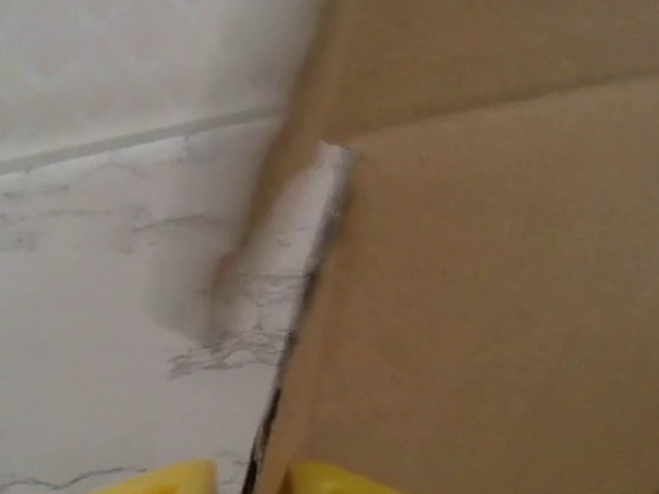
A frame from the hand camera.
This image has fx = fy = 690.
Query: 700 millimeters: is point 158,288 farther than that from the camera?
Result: no
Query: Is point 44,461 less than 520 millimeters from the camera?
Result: yes
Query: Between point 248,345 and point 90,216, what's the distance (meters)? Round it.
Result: 0.12 meters
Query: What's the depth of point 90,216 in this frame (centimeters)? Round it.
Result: 37 centimeters
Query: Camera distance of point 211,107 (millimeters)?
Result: 492 millimeters
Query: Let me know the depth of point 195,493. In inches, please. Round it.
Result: 3 inches
